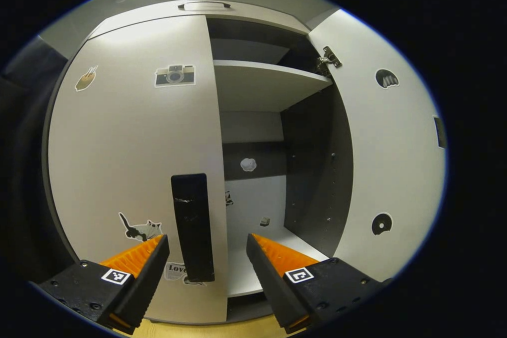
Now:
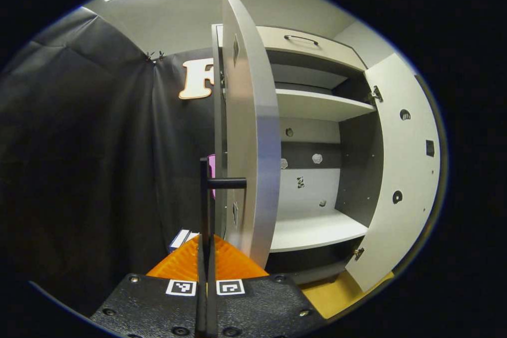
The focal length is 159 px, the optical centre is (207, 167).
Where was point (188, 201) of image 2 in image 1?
hidden
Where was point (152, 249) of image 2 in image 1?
hidden
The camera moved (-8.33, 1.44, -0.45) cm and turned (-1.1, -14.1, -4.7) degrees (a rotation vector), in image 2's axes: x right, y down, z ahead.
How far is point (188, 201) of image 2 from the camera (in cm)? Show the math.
In image 1: hidden, so can't triangulate
Depth ≈ 25.7 cm
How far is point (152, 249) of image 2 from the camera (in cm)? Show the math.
In image 1: hidden, so can't triangulate
Depth ≈ 23.9 cm
